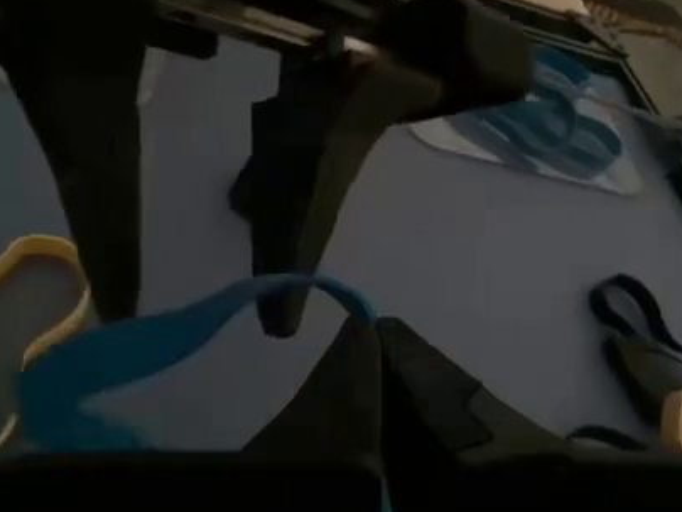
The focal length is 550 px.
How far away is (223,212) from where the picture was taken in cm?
30.3

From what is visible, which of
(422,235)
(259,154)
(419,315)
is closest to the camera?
(259,154)

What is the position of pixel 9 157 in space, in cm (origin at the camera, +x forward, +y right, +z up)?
(27.1, -16.8, 4.9)

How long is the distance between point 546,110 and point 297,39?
1.189ft

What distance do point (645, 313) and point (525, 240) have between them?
0.309 feet

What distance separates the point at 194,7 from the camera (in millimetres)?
131

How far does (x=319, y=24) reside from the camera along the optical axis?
0.489 ft

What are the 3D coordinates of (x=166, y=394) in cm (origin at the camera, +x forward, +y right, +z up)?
(23.8, -7.6, -6.0)

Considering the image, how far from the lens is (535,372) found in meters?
0.325

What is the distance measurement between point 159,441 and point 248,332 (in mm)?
65

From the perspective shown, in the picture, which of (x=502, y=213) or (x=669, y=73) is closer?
(x=502, y=213)

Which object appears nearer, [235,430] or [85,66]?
[85,66]

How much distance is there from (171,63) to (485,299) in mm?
251

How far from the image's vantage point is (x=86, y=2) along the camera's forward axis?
100 mm

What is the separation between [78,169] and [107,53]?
0.024 m

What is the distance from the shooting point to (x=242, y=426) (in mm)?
244

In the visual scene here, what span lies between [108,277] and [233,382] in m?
0.143

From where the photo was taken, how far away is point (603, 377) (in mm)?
342

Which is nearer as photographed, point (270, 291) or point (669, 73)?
point (270, 291)

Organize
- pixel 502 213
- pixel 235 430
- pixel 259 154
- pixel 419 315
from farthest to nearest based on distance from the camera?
pixel 502 213, pixel 419 315, pixel 235 430, pixel 259 154

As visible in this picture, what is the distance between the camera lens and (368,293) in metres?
0.310

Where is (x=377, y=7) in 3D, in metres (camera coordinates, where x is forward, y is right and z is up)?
(0.157, 0.010, 0.071)

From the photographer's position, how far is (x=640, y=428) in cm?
33.0
